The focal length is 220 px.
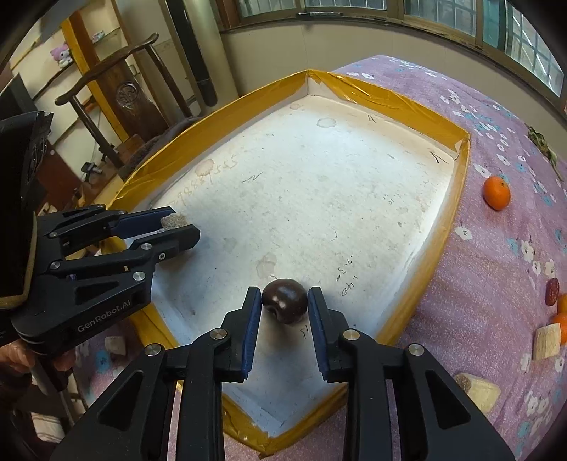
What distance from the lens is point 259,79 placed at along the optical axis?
1.474 meters

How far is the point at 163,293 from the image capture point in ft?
0.488

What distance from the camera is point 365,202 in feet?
0.546

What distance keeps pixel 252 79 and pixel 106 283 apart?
198.8 cm

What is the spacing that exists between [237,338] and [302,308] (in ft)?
0.160

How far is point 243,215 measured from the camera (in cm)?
17.4

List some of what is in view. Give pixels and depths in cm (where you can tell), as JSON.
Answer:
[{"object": "purple flowered tablecloth", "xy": [496, 270]}, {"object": "glossy dark fruit", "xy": [285, 300], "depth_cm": 11.4}]

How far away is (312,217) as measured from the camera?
16.5cm

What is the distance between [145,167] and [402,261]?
0.764 ft

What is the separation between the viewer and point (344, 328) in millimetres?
85

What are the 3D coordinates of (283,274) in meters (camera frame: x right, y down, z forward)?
(0.001, 0.025, 0.146)

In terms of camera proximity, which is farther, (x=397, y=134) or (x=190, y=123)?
(x=190, y=123)

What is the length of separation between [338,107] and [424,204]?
17.0cm

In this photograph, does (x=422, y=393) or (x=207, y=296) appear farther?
(x=207, y=296)

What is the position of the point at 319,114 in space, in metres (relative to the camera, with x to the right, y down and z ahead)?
(0.047, -0.151, 0.237)

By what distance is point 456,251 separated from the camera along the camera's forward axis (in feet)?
0.434

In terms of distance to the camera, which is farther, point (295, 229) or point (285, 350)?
point (295, 229)

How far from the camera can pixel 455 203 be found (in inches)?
4.35
